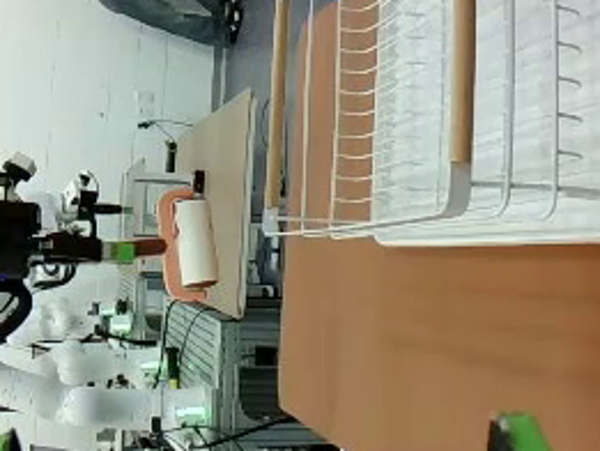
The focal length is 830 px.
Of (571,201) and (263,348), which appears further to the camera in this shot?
(263,348)

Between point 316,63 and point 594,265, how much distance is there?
2.300 ft

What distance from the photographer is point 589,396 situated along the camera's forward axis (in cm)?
58.1

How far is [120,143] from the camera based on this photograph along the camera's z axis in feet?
13.129

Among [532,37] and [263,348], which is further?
[263,348]

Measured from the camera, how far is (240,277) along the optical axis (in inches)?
75.76

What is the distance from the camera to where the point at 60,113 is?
152.93 inches

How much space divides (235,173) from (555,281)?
4.764ft

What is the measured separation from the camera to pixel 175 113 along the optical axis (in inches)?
162.08

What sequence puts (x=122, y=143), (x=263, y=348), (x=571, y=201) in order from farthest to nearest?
(x=122, y=143)
(x=263, y=348)
(x=571, y=201)

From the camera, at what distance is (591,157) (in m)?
0.576

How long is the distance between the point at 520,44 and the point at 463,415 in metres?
0.345

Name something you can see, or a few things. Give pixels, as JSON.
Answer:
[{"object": "roller", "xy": [196, 235]}]

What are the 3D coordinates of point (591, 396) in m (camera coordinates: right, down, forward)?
(0.215, 0.125, 0.577)

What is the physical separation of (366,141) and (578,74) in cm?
44.7

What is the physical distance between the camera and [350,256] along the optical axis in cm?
111.3

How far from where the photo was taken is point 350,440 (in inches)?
41.08

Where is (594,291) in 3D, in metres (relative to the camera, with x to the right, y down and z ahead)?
(0.217, 0.048, 0.588)
